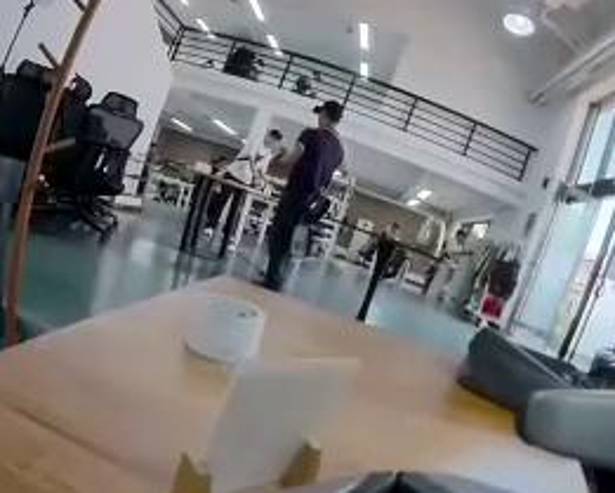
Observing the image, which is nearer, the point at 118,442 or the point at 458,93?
the point at 118,442

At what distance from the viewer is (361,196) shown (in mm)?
6232

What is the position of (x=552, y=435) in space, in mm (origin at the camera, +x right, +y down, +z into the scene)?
(90, 70, 101)

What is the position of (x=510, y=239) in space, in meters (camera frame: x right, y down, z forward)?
(3.426, -0.195, 5.446)

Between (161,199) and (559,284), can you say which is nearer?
(559,284)

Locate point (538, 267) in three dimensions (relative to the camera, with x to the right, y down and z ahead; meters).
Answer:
(3.437, 0.247, 4.610)

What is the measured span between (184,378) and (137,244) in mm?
2922

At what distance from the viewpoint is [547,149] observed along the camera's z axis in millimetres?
5256

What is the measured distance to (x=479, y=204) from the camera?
5.96 m

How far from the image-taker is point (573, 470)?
37.1 centimetres

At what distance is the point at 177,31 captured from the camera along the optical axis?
6109mm

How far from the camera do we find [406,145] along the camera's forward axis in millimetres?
5789

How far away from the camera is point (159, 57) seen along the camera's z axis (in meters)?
4.29

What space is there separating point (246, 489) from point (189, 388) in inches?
7.05

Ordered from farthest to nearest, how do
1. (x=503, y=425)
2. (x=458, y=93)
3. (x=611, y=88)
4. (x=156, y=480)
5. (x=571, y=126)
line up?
(x=458, y=93)
(x=571, y=126)
(x=611, y=88)
(x=503, y=425)
(x=156, y=480)

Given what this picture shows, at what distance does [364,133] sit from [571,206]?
352.4 cm

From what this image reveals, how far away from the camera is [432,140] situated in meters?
5.71

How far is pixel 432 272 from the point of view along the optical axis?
18.255 ft

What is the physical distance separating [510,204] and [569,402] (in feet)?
21.28

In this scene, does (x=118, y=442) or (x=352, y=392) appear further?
(x=352, y=392)

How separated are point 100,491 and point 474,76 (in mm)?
6779

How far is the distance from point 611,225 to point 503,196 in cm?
277.0

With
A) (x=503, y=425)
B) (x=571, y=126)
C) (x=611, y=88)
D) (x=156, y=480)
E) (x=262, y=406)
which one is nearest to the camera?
(x=262, y=406)
